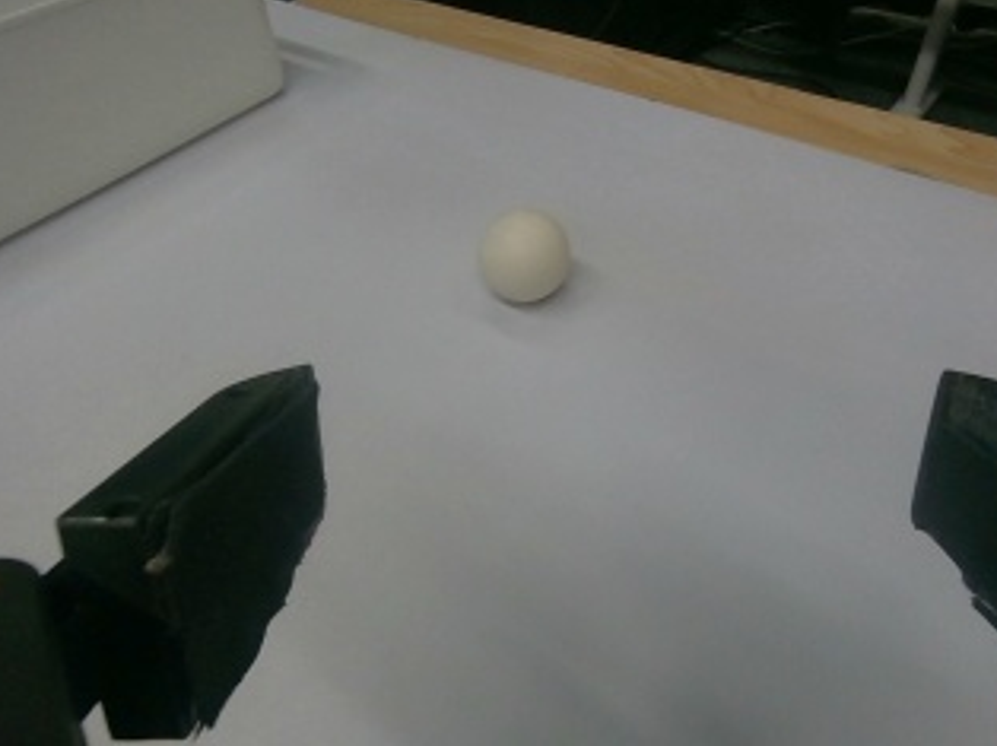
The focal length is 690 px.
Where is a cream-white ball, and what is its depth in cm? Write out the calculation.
Position in the image: (522, 249)
Endpoints: (525, 211), (525, 303)
Apparent size = 303 - 211 = 92 px
True size ~ 3.9 cm
Distance = focal length * true size / apparent size = 690 * 3.9 / 92 = 29.2 cm
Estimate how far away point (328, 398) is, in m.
0.281
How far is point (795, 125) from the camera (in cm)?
44.1
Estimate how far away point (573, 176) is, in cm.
37.9
